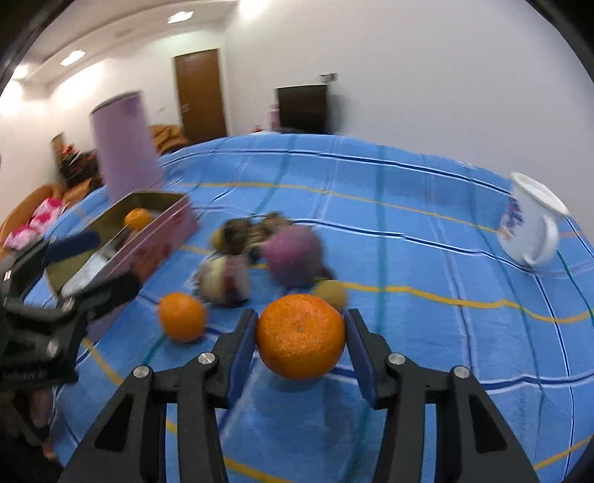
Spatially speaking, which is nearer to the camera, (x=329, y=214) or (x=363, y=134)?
(x=329, y=214)

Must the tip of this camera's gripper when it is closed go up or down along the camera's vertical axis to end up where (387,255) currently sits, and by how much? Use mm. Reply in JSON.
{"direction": "up", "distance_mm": 37}

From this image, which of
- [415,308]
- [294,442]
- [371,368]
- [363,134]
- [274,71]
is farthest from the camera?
[274,71]

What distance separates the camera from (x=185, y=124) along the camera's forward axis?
3298mm

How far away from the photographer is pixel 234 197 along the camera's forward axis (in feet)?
1.057

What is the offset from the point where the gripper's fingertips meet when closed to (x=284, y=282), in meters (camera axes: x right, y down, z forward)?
(-0.012, -0.016, 0.045)

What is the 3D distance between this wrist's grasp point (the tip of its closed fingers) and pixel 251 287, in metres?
0.072

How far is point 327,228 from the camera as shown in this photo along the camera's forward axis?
0.249m

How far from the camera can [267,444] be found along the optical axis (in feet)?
0.311

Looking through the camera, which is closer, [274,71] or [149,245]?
[149,245]

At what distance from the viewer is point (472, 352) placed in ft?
0.407

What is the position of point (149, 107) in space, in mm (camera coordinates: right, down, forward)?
(-2639, -2619, 2717)

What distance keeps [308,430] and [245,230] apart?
0.166 m

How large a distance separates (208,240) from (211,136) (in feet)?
14.636

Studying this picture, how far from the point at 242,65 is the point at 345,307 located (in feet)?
12.280

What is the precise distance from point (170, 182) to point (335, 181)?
0.342 m

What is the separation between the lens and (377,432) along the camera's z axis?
0.097 meters

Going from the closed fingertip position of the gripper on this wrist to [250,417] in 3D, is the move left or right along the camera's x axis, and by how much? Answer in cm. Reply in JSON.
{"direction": "left", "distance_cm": 3.0}

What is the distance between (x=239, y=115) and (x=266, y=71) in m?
1.336

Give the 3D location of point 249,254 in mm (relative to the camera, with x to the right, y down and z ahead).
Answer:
(-45, -1, 201)

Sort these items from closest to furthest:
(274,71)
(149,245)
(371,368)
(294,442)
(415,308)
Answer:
(371,368) → (294,442) → (415,308) → (149,245) → (274,71)

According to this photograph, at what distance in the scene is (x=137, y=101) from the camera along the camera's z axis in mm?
271

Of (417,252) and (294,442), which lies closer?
(294,442)

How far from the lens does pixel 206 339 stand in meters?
0.151

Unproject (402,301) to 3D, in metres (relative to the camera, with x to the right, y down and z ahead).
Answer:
(0.083, 0.037, 0.168)

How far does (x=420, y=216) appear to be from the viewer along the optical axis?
26.9cm

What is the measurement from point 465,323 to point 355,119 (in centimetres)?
169.7
